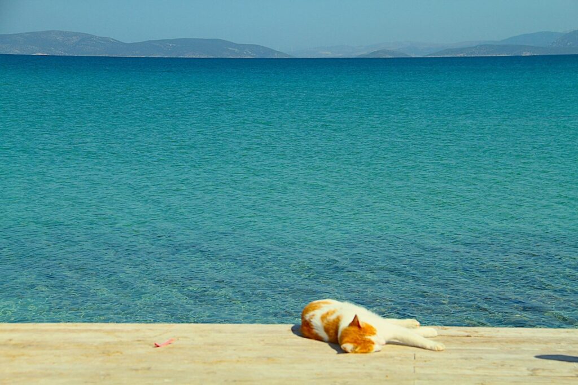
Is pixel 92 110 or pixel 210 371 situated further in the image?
pixel 92 110

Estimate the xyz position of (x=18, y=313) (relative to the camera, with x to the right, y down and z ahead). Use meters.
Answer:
(-4.60, 2.06, 10.85)

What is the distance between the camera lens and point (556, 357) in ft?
21.2

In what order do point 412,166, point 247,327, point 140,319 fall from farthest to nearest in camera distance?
point 412,166, point 140,319, point 247,327

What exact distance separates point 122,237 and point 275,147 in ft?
47.1

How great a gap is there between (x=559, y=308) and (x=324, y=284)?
407 cm

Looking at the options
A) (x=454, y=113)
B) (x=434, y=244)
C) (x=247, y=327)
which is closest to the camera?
(x=247, y=327)

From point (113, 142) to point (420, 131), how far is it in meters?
15.4

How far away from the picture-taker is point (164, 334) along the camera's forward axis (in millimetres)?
7211

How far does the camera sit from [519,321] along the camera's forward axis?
33.5 feet

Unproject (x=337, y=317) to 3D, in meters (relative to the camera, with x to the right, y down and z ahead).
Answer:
(0.53, 1.37, 6.98)

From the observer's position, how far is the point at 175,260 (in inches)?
526

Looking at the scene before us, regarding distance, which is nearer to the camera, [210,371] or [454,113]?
[210,371]

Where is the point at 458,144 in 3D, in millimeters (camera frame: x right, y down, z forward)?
(7723, -2218, 29141)

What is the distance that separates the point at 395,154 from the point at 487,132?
26.9 feet

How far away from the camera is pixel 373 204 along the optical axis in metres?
18.4

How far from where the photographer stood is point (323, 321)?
7016 mm

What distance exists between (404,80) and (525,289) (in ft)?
206

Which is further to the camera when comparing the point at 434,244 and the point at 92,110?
the point at 92,110

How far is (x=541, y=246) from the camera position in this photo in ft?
46.0

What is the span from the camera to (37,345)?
271 inches

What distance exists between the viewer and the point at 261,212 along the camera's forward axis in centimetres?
1752

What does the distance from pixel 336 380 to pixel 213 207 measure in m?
12.5
